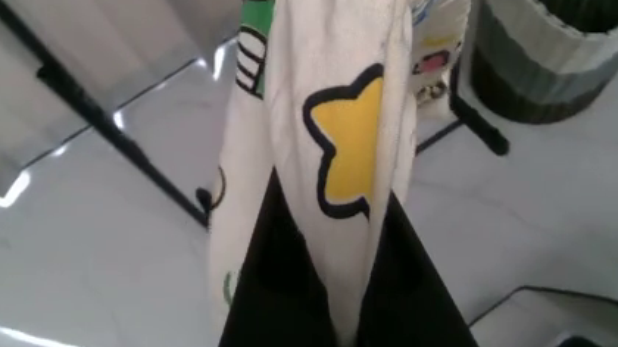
what is distance between point (565, 6) and point (144, 119)
In centimetres, please. -> Best guess: 129 centimeters.
How far is point (205, 181) from me, looking through this camera? In centimetres, please. -> Somewhere near 139 centimeters.
Distance, point (205, 181) to point (556, 224)? In centimetres, please. -> It's about 92 centimeters.
Taking point (556, 224) as the closer one, how much farther is point (144, 119)? In centimetres, please. -> It's 39 centimeters deeper.
I'd like the distance from the camera to point (565, 6). In centimetres, please. -> Point (565, 6) sits about 131 centimeters away.
